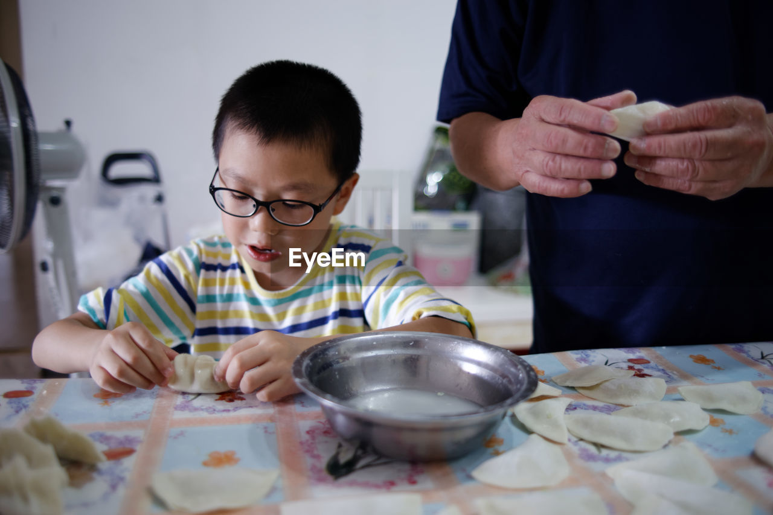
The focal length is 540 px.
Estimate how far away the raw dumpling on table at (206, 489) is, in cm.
52.8
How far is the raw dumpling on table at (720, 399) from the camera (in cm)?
75.2
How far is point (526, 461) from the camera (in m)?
0.57
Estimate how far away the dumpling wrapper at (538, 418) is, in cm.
68.3
